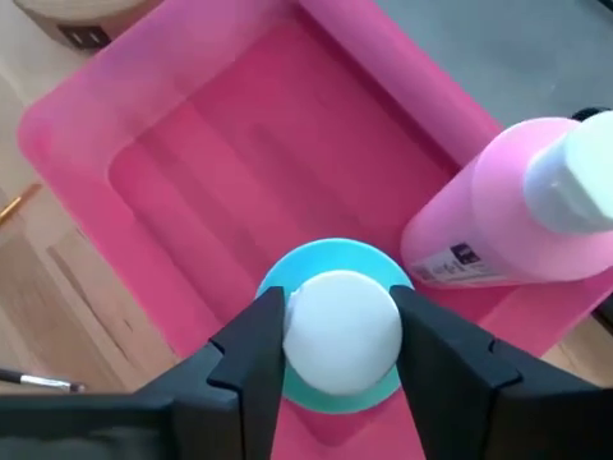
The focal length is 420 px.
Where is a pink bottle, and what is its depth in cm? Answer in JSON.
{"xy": [533, 219], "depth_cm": 11.2}
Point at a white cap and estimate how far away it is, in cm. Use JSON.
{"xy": [607, 178], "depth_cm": 9.2}
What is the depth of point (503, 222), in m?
0.119
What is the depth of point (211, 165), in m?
0.263
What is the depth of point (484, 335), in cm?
7.4
